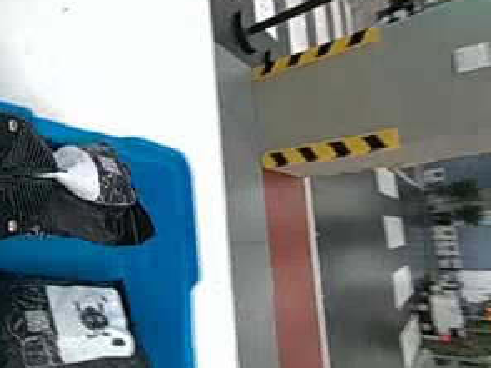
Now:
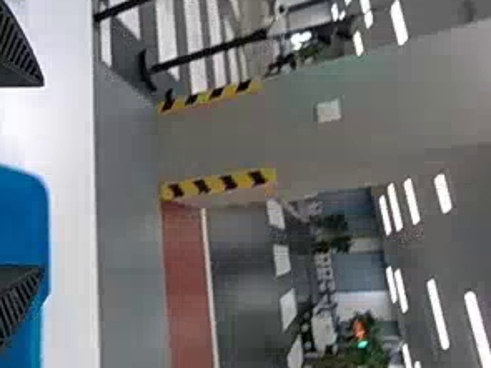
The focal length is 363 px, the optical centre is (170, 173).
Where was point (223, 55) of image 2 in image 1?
[326, 6]
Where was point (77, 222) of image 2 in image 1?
[209, 197]
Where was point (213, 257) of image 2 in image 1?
[319, 228]
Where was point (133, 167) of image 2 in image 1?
[234, 136]
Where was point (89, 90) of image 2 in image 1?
[211, 53]
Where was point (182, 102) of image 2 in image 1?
[283, 63]
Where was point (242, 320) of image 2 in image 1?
[350, 296]
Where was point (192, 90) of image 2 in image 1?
[291, 50]
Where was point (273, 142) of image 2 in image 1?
[396, 100]
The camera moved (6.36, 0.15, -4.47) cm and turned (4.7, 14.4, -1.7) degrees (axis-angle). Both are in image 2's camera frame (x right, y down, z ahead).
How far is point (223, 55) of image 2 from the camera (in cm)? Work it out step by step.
Same point in image 1: (326, 6)
Lens distortion: small
Corrected for the turn = (326, 6) rotated by (-4.7, -14.4, 1.7) degrees = (227, 54)
Shift in x = 227 - 223 = 4 px, too small to triangulate
Depth ≈ 528.9 cm
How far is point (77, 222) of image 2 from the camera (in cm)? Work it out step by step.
Same point in image 1: (209, 197)
Lens distortion: small
Corrected for the turn = (209, 197) rotated by (-4.7, -14.4, 1.7) degrees = (116, 227)
Shift in x = 116 - 77 = 39 px
Pixels from centre = 116 - 170 = -54 px
Depth = (focal length * move right - pixels from centre * move ahead) / shift = (363 * 6.36 - (-54) * (-4.47)) / 39 = (2308.68 - 241.38) / 39 = 2067.3 / 39 = 53.0 cm
